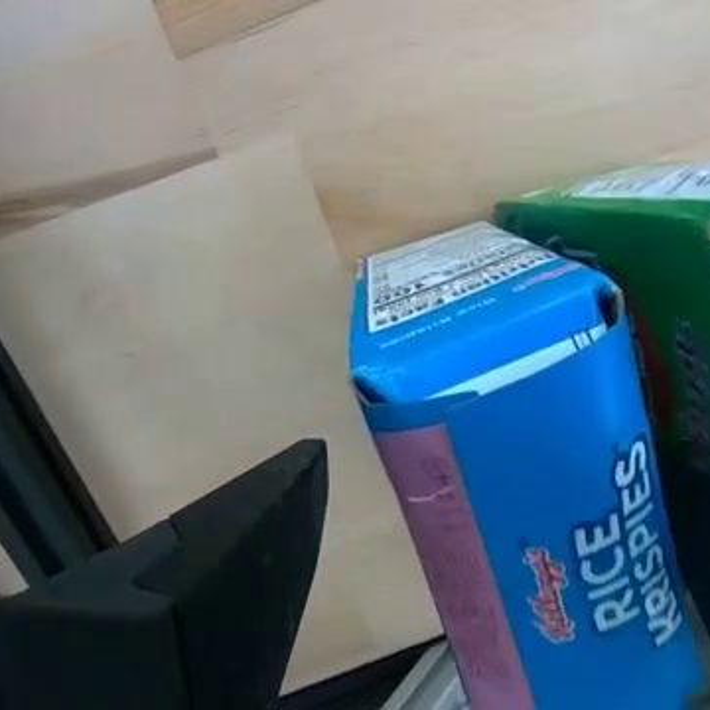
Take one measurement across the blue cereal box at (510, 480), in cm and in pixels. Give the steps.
True size ~ 3.7 cm
Endpoints: (400, 504), (650, 451)
Size in pixels = sqrt((650 - 400)**2 + (504 - 451)**2) = 256 px
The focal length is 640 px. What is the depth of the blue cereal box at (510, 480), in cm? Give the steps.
Distance = focal length * true size / size in pixels = 640 * 3.7 / 256 = 9.2 cm
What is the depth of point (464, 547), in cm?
8.9
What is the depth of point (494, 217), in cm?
20.4
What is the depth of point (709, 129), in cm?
21.1
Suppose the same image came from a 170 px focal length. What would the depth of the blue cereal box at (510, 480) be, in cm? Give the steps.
Distance = focal length * true size / size in pixels = 170 * 3.7 / 256 = 2.5 cm
